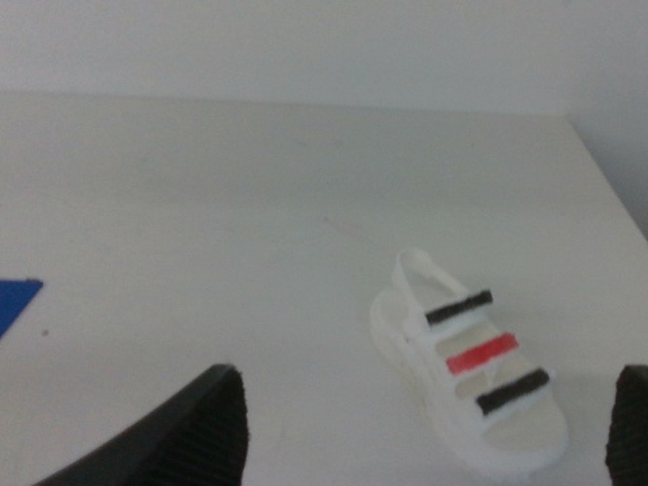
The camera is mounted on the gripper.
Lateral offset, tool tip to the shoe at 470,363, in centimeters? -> Right by 2.7 cm.
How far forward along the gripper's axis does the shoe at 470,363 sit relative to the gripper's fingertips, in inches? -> 5.8 in.
